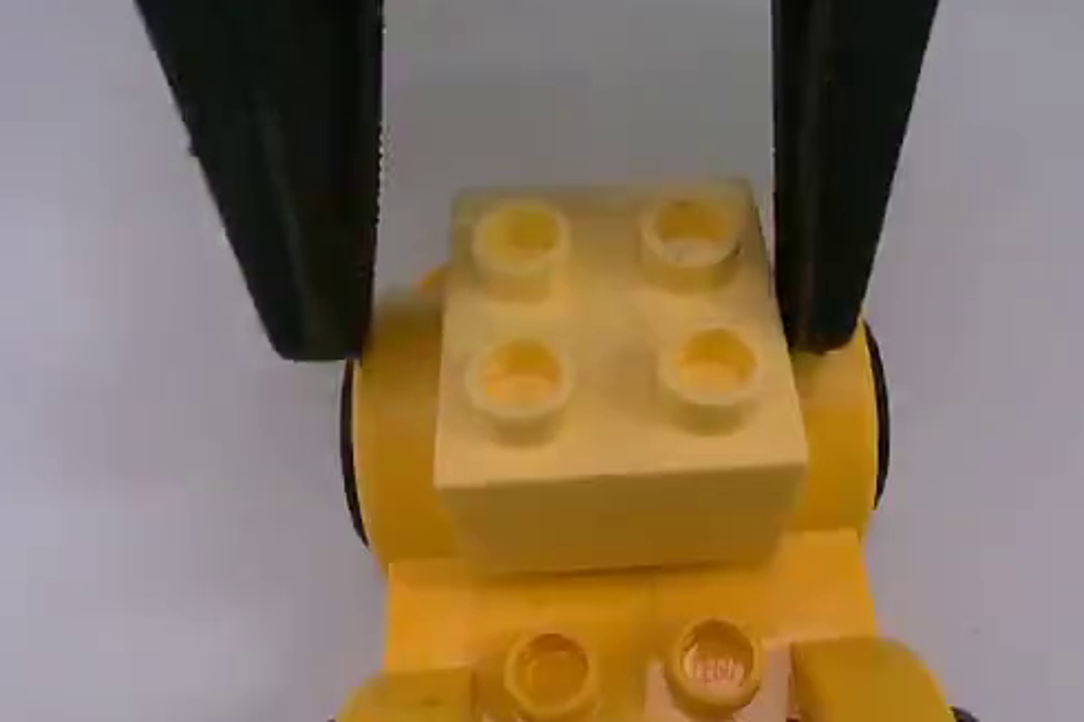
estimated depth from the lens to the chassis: 0.091 meters
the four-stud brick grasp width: 0.032 meters
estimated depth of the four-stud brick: 0.076 meters
